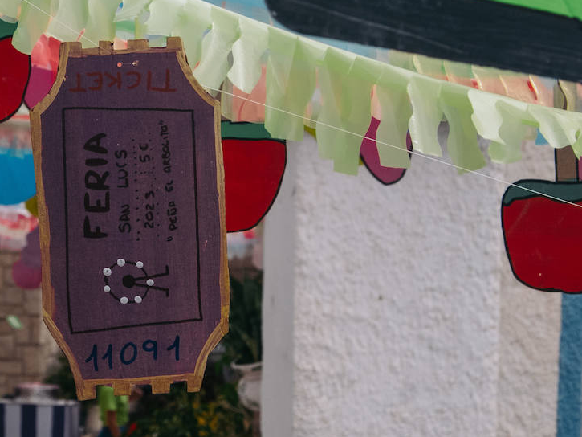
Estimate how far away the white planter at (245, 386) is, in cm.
653.9
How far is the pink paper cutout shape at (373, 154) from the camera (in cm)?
330.3
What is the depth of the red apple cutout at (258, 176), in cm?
316.0
